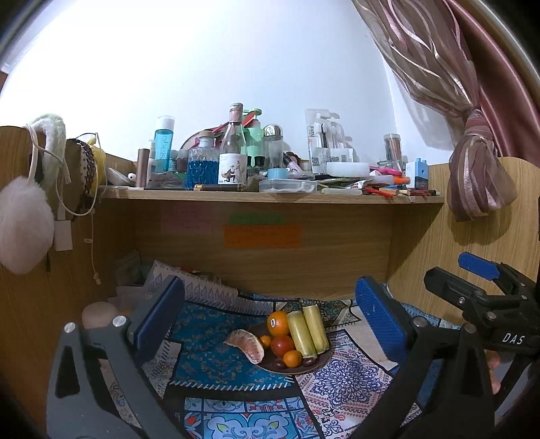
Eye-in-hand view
Input: What's the as-the-crow-flies distance from the cluttered wooden shelf at pixel (270, 196) to the peeled citrus segment at pixel (246, 344)? No need to be exact. Answer in a sentence.
Output: Taking depth into account, the cluttered wooden shelf at pixel (270, 196) and the peeled citrus segment at pixel (246, 344) are 12 inches apart.
Input: From this vantage point, how far off is the spot at (363, 321)? No need to be exact. Answer in a sentence.
Output: In this image, the depth of the spot at (363, 321) is roughly 19 inches.
Input: Can you tell how far the red fruit at pixel (281, 344) is from the camera? No need to be exact. Answer in a sentence.
Output: The red fruit at pixel (281, 344) appears at a camera distance of 14 inches.
Input: Estimate the distance that separates the red fruit at pixel (281, 344) and the spot at (300, 212). No need to be exact. Answer in a sentence.
Output: Measured in 3D, the distance from the red fruit at pixel (281, 344) to the spot at (300, 212) is 13 inches.
Input: In terms of depth, which comes first from the camera: the peeled citrus segment at pixel (246, 344) or the spot at (134, 226)? Answer in a sentence.
Output: Out of the peeled citrus segment at pixel (246, 344) and the spot at (134, 226), closest to the camera is the peeled citrus segment at pixel (246, 344).
Input: Would you say the spot at (308, 137) lies more than 10 inches from where the camera is? (Y/N)
Output: Y
Input: In the actual world, the spot at (303, 93) is how far from the spot at (411, 308)? No need to be exact. Answer in a sentence.
Output: As the crow flies, the spot at (303, 93) to the spot at (411, 308) is 28 inches.
Input: How far away from the viewer does the cluttered wooden shelf at pixel (270, 196) sit? No need to be exact. Answer in a sentence.
Output: In this image, the depth of the cluttered wooden shelf at pixel (270, 196) is roughly 13 inches.
